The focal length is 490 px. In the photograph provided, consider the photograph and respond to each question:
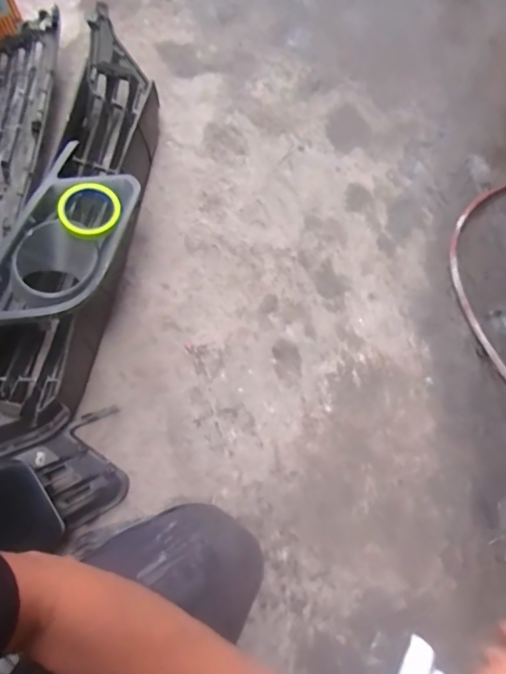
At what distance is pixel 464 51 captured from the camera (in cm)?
116.0

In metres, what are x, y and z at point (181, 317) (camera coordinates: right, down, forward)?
(-0.127, -0.033, 0.853)

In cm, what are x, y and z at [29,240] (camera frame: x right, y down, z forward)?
(-34.5, -14.8, 73.1)

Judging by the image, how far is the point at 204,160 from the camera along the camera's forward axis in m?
0.995

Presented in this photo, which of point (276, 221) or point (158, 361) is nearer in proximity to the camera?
point (158, 361)

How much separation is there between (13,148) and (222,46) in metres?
0.512

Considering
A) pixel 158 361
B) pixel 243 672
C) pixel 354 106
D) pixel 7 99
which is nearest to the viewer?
pixel 243 672

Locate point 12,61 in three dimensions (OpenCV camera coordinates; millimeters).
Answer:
(-470, -535, 940)

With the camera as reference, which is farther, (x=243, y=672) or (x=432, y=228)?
(x=432, y=228)

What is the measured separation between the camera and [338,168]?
1.028 metres

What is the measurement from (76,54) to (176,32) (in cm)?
21.6

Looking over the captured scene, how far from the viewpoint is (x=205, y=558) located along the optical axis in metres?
0.476

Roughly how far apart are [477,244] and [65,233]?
78.0 cm

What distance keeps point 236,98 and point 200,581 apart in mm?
964

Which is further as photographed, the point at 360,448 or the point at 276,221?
the point at 276,221

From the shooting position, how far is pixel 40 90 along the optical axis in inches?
35.24

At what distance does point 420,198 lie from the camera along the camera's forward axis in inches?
40.44

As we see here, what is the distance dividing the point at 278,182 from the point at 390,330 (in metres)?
0.353

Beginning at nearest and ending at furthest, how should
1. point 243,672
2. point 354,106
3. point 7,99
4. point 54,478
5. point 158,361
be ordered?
point 243,672, point 54,478, point 158,361, point 7,99, point 354,106

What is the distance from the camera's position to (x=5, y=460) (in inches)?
27.04

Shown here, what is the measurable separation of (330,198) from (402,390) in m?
0.404

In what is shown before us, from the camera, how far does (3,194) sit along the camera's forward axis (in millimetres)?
828

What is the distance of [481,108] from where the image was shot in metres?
1.117
